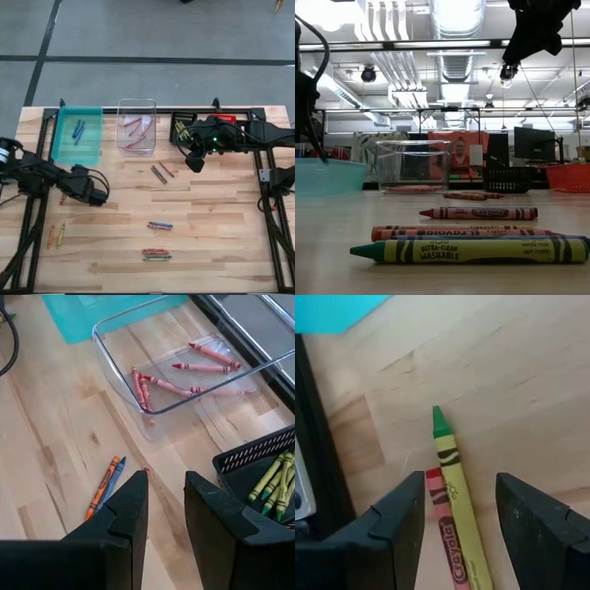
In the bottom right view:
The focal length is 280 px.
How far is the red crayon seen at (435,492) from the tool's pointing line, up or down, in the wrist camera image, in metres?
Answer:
down: 0.01 meters
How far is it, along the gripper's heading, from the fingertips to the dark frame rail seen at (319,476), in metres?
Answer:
0.04 meters
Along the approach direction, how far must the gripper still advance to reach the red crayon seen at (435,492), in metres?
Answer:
0.01 meters
